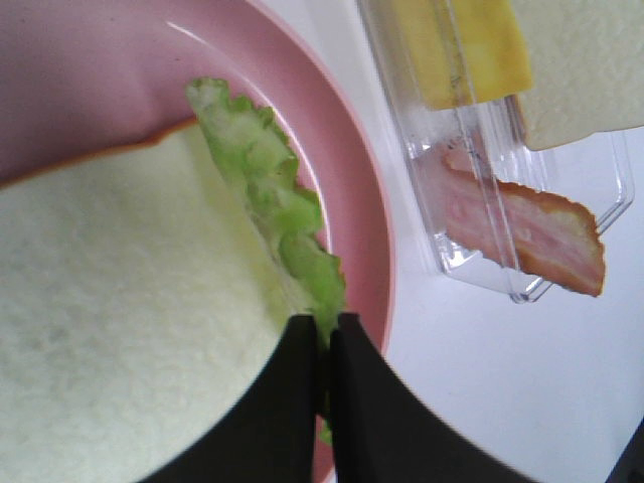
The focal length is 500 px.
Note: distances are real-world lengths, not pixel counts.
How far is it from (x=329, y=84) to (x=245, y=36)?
0.113 feet

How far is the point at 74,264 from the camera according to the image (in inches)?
5.58

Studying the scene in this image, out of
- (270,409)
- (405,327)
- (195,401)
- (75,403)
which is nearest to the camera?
(270,409)

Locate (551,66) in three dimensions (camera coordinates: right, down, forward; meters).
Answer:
(0.130, -0.086, 0.282)

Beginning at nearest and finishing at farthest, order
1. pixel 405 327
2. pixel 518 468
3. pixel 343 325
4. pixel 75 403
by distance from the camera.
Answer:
pixel 343 325
pixel 75 403
pixel 405 327
pixel 518 468

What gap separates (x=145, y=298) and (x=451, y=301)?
0.616 feet

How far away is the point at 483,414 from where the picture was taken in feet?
1.006

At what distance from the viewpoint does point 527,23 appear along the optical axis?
0.280 m

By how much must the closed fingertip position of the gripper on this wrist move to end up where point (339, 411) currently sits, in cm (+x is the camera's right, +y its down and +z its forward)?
(0.4, 0.4, -2.7)

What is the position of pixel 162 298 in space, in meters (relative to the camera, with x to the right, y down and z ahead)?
(-0.049, 0.025, 0.155)

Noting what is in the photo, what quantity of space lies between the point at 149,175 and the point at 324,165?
0.074 m

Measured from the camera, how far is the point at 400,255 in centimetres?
26.1

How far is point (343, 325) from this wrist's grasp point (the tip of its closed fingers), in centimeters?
1.5

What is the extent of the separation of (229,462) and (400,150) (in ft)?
0.703

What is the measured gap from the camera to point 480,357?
30.4cm

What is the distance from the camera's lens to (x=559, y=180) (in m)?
0.349

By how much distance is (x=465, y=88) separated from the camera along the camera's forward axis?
0.211 m

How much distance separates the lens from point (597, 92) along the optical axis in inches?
10.83

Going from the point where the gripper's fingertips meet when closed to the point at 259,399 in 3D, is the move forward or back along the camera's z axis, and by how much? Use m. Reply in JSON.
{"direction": "back", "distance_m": 0.040}

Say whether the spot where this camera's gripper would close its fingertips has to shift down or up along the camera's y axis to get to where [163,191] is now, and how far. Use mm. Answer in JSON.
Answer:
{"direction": "up", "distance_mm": 40}

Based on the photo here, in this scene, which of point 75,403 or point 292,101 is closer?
point 75,403

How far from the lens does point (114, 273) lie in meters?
0.148

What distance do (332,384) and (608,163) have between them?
276mm

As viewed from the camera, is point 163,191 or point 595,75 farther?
point 595,75

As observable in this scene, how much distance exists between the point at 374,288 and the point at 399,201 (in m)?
0.065

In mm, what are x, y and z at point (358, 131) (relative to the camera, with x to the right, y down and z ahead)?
(15, -35, 194)

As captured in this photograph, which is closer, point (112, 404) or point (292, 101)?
point (112, 404)
